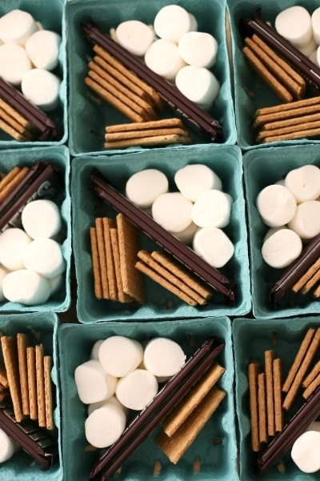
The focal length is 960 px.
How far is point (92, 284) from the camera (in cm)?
76.6
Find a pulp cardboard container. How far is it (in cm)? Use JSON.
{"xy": [155, 291], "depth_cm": 79.3}
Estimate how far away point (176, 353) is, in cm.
75.1
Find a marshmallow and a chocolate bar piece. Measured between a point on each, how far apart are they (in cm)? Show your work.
Marshmallow: pixel (196, 181), depth ≈ 76.6 cm
Chocolate bar piece: pixel (162, 237), depth ≈ 74.8 cm
Offset across the image ≈ 5.2 cm
Depth offset = 76.6 - 74.8 = 1.8 cm
Straight-line distance = √(offset across the image² + depth offset²) = √(5.2² + 1.8²) = 5.5 cm
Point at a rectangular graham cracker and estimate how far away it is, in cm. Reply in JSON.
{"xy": [130, 258], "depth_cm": 75.6}
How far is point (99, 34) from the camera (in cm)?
79.1
